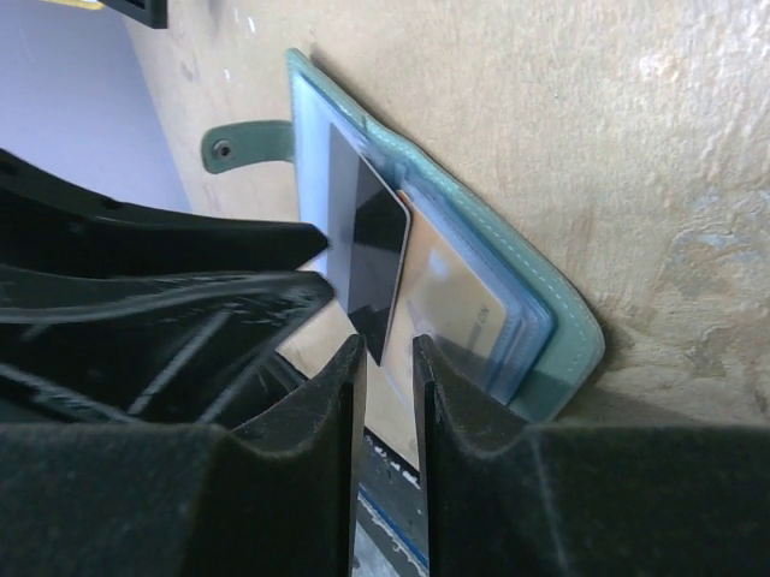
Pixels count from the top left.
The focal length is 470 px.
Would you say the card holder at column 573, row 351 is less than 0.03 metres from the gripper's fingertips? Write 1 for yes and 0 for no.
0
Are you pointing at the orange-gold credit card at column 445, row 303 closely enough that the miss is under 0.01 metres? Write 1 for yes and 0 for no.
0
